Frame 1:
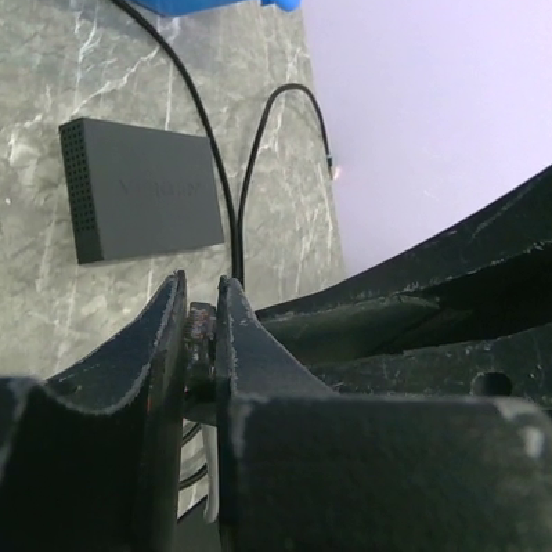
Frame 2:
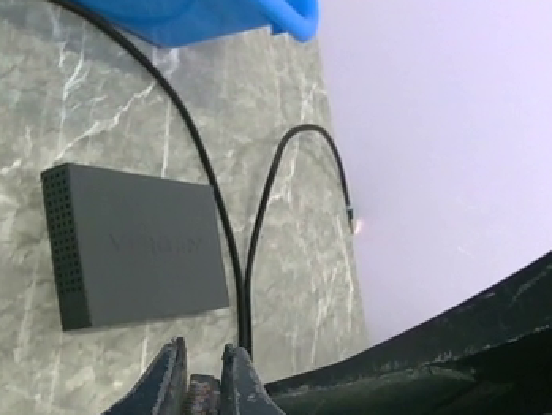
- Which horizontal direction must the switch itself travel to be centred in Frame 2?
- Right.
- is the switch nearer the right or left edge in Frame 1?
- Left.
